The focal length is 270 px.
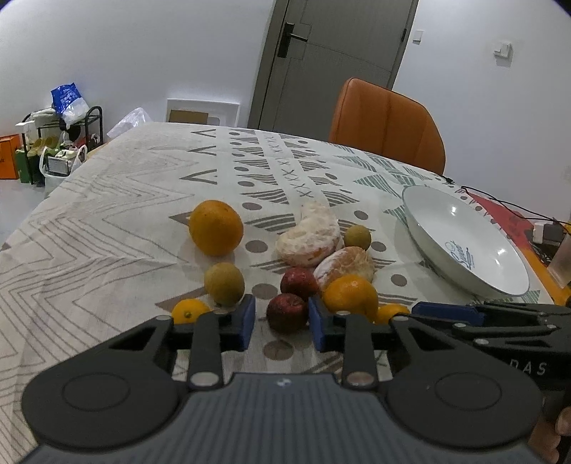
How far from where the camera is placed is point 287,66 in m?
1.363

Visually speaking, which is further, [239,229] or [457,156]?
[457,156]

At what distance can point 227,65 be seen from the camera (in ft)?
4.303

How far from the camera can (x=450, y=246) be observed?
0.963 ft

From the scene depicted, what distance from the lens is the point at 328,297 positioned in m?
0.158

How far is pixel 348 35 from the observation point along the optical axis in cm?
125.9

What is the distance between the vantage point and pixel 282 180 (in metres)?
0.316

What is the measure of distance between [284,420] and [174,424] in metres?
0.023

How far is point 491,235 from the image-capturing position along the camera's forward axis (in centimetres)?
30.6

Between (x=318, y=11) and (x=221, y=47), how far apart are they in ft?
2.062

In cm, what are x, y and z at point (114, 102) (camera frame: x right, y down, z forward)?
(-108.0, -87.1, 128.1)

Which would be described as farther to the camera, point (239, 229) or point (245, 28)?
point (245, 28)

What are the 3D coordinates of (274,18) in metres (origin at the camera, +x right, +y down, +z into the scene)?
(-0.051, -1.278, 1.152)

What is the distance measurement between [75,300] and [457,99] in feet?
4.959

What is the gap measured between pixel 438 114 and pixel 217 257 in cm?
146.0

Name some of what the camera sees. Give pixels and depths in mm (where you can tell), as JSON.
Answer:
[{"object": "cluttered rack", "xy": [54, 142]}, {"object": "small box", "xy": [545, 232]}, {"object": "orange chair", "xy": [387, 122], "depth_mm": 763}]

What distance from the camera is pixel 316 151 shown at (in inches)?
16.99
